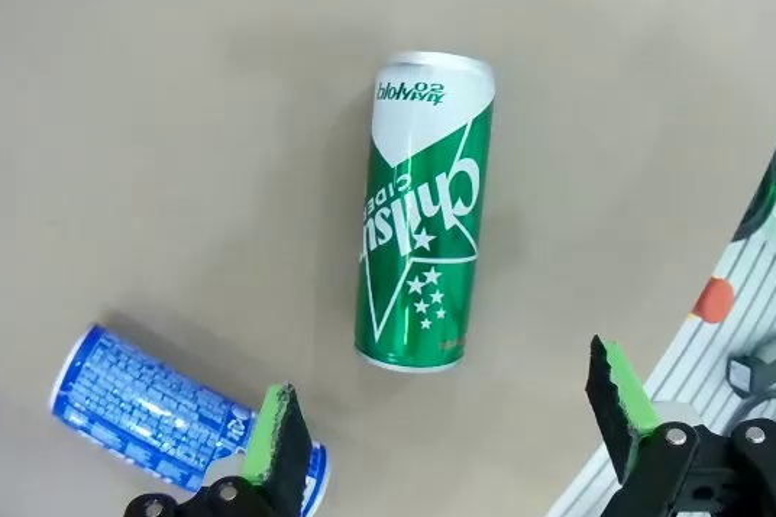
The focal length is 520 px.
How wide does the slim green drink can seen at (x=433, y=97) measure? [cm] It measures about 4.8 centimeters.
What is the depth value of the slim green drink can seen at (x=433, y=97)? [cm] It's 20.4 centimeters away.
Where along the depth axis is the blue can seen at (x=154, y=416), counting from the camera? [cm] 20.1 centimeters, roughly.
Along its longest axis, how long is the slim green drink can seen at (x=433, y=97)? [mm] It's about 133 millimeters long.
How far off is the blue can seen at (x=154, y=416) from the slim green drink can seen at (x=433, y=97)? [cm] Estimated: 18.1 centimeters.
